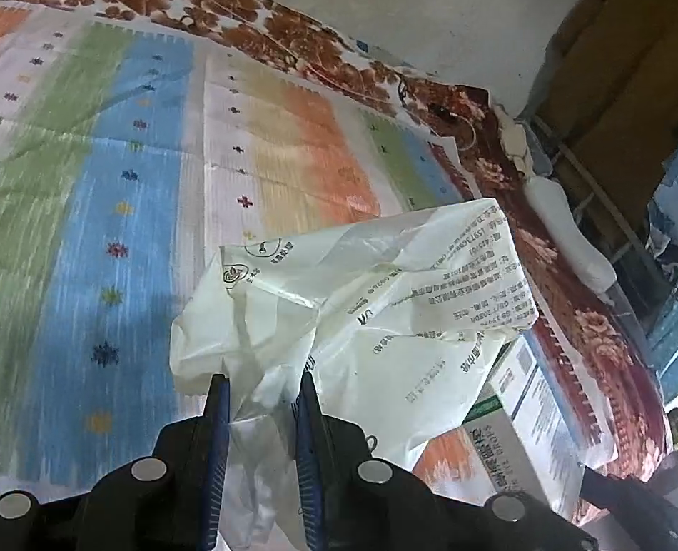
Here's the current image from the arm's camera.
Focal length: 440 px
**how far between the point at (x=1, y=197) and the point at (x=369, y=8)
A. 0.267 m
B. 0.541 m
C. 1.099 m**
C

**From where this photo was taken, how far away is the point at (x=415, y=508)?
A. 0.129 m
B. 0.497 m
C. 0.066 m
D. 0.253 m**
C

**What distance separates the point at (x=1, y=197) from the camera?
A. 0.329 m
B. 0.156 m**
A

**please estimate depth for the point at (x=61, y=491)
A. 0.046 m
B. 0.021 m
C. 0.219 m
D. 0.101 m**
C

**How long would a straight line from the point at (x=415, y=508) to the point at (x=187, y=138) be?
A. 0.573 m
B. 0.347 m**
A

